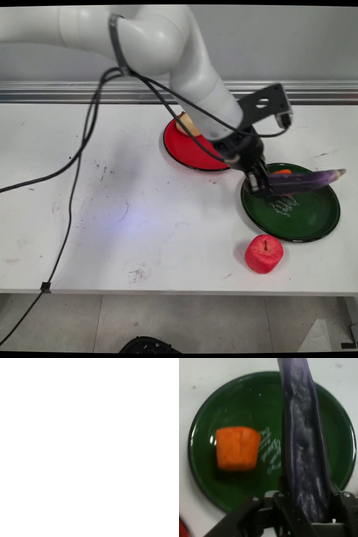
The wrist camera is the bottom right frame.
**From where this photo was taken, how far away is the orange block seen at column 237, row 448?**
Roughly 0.277 metres.

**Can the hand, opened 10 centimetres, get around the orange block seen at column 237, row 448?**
Yes.

